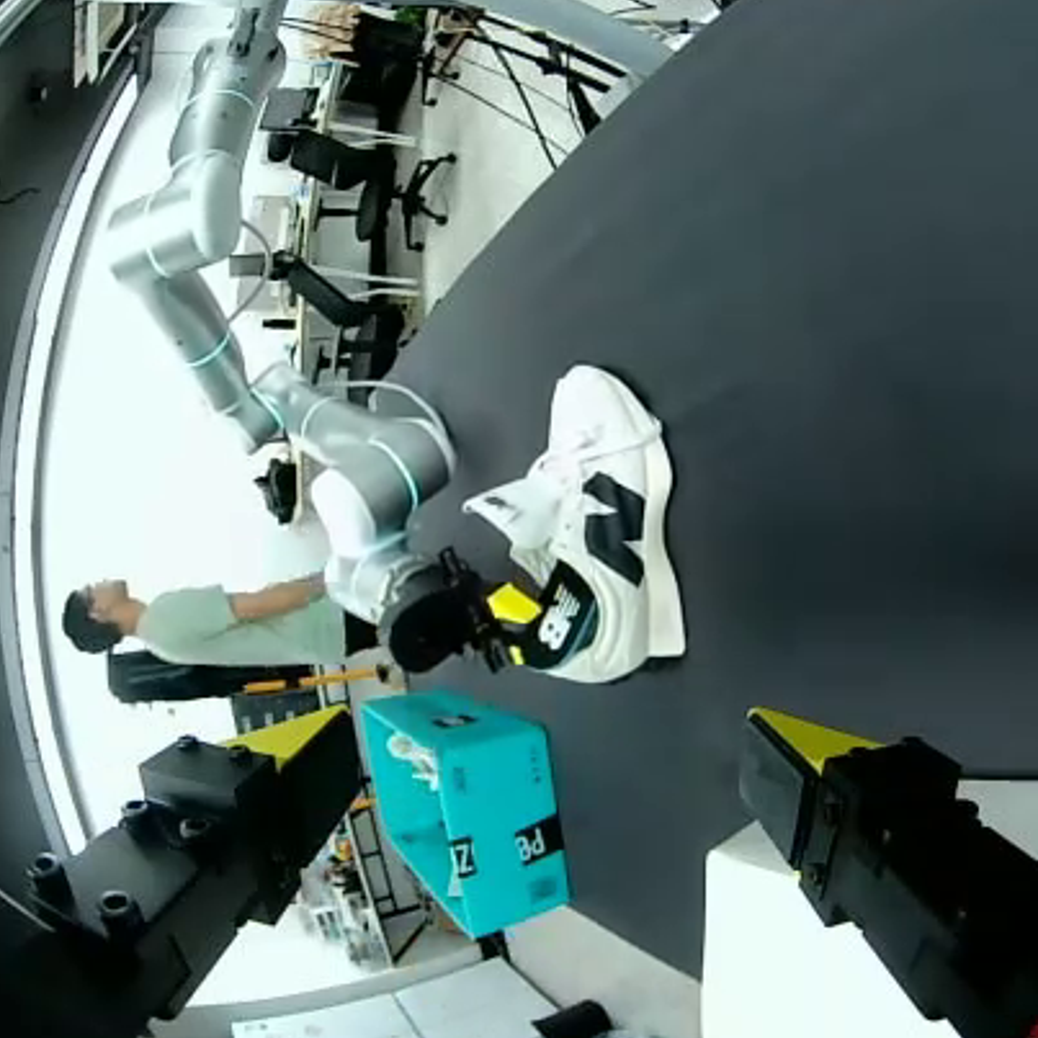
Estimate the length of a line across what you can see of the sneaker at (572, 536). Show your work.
True size ≈ 14.7 cm
Opposite edges: (518, 562), (670, 491)
Size in pixels = sqrt((670 - 518)^2 + (562 - 491)^2) = 168 px
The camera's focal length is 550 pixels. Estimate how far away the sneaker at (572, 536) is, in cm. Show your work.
Distance from the camera = focal length * true size / size in pixels = 550 * 14.7 / 168 = 48.1 cm
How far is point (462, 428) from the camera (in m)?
0.832
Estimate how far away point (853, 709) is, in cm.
32.4
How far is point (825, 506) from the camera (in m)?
0.347
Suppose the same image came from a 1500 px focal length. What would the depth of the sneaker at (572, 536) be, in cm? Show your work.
Distance from the camera = focal length * true size / size in pixels = 1500 * 14.7 / 168 = 131.2 cm
